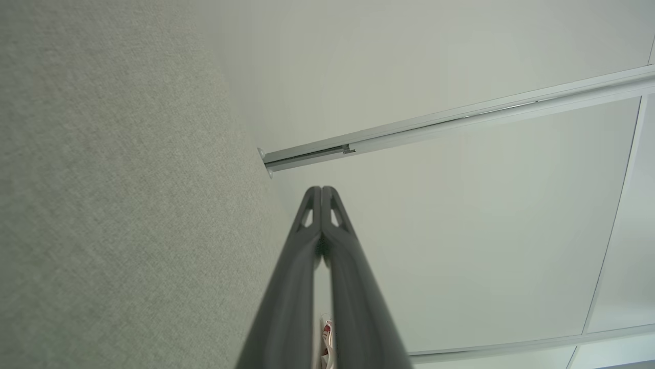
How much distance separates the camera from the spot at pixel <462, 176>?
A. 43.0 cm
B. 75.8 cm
B
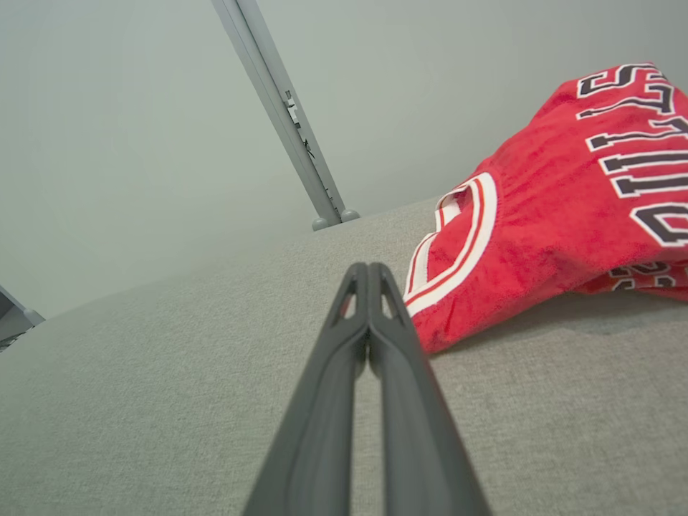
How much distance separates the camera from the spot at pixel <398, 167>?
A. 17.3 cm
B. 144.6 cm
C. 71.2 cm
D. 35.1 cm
C
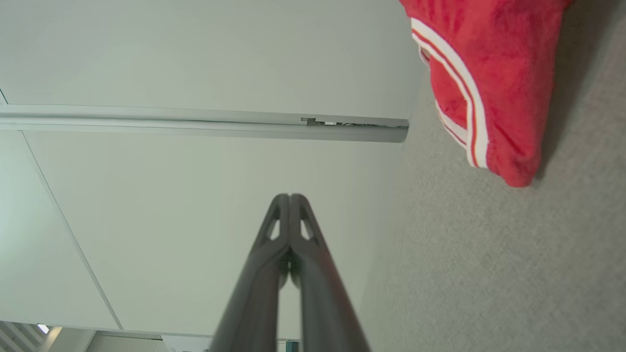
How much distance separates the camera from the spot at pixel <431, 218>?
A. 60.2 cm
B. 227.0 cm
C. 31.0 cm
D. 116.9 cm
C
